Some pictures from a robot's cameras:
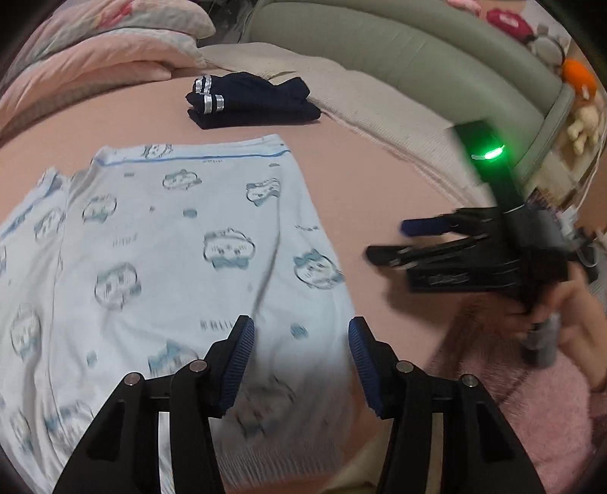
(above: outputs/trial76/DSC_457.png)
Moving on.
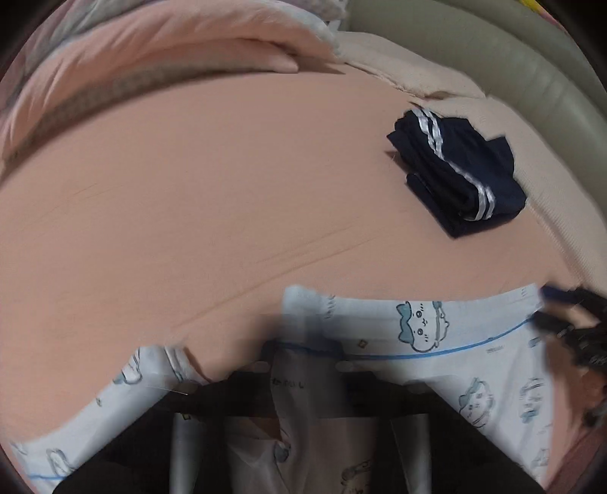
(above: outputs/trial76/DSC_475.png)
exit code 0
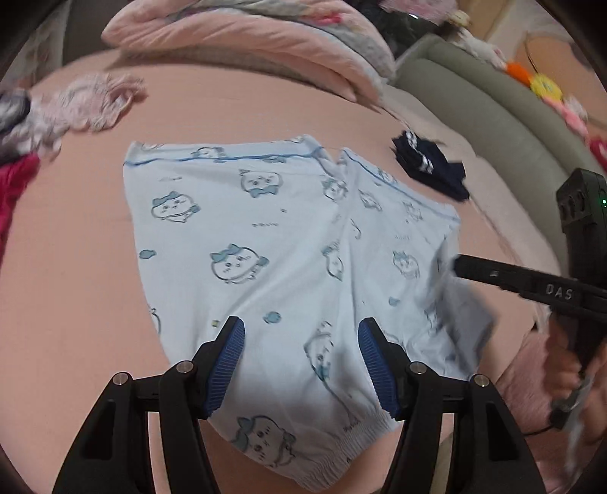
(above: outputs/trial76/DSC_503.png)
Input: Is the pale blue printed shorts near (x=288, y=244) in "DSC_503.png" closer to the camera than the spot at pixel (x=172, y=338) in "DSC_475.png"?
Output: no
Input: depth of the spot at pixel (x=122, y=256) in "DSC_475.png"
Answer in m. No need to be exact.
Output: about 0.12 meters
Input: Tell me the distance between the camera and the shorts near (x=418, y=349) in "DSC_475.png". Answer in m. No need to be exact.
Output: about 0.11 meters
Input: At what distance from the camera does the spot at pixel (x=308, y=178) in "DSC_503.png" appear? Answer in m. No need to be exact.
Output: about 0.26 meters
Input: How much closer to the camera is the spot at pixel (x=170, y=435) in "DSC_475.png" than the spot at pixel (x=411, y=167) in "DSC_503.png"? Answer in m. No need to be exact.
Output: 0.34 meters
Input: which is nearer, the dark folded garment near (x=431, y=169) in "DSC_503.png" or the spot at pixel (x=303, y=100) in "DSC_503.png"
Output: the dark folded garment near (x=431, y=169) in "DSC_503.png"
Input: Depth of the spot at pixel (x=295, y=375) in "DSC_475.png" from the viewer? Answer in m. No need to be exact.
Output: about 0.10 meters
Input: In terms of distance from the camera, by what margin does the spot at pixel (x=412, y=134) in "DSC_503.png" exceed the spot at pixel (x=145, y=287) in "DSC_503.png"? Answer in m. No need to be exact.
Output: about 0.29 meters
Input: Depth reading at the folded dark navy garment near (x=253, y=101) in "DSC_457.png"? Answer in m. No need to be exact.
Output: about 0.27 meters
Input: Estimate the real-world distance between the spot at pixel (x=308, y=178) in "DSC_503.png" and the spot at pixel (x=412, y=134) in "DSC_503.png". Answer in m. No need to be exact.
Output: about 0.34 meters
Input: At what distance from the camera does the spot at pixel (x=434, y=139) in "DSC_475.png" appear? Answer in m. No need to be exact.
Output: about 0.16 meters
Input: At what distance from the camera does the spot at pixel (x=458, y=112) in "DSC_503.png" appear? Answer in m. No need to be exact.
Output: about 0.79 meters
